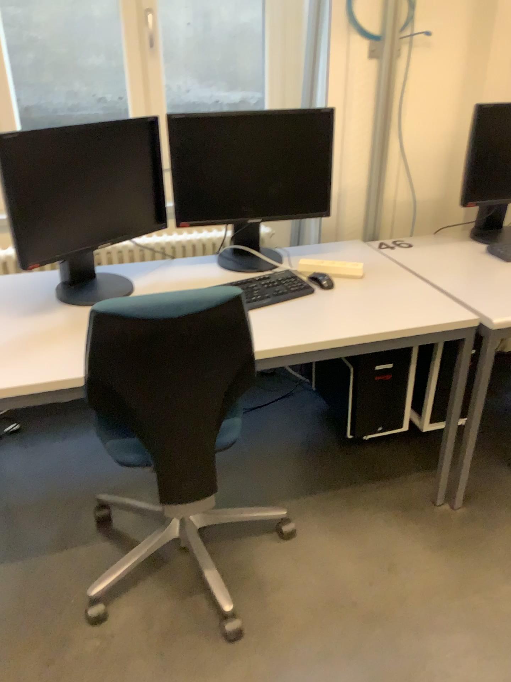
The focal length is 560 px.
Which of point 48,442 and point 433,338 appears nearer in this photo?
point 433,338

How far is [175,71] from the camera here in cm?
423

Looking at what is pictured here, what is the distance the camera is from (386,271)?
201 cm

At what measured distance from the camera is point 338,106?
2.18 meters

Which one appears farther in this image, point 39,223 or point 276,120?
point 276,120

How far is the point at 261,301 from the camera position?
69.7 inches

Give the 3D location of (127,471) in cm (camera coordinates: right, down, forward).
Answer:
(-48, 52, 214)

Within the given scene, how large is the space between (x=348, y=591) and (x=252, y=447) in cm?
73

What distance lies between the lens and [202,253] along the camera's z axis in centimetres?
235

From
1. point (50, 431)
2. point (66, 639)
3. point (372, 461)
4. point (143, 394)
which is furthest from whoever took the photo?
point (50, 431)

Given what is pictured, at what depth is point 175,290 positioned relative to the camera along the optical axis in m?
1.29

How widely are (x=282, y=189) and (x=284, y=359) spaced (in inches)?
28.8

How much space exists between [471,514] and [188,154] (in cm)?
155

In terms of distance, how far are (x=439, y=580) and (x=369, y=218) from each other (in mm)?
1389

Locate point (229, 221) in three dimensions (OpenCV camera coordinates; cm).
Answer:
(-9, -39, 197)

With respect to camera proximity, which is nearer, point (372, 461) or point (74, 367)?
point (74, 367)

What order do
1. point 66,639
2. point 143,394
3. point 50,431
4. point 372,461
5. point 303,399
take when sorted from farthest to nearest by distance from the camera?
point 303,399, point 50,431, point 372,461, point 66,639, point 143,394

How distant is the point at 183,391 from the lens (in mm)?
1319

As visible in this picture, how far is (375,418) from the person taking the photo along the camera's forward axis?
2.03m

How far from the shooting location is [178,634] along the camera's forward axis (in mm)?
1551

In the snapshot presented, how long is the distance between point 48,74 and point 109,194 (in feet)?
8.75

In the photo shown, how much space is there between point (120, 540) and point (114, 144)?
1.26 meters

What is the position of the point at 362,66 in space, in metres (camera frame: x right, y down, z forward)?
(0.40, -1.00, 2.11)
